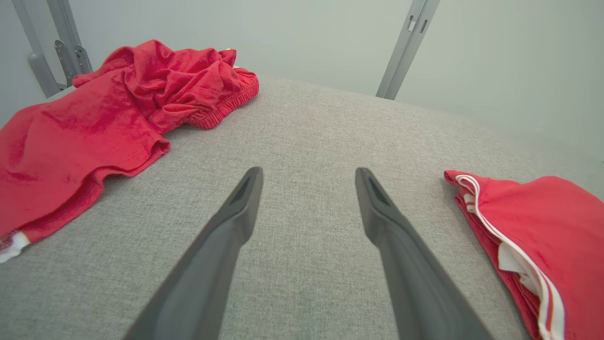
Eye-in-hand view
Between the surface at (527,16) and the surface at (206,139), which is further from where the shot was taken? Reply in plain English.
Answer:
The surface at (527,16) is further.
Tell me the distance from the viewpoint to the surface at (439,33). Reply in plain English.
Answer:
Somewhere near 559 millimetres.
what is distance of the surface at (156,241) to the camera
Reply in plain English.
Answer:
154 millimetres.
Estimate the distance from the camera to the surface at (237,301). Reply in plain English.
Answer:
About 140 millimetres from the camera.
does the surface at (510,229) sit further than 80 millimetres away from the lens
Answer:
Yep.
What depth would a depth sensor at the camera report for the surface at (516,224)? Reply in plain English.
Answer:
198 millimetres, roughly.
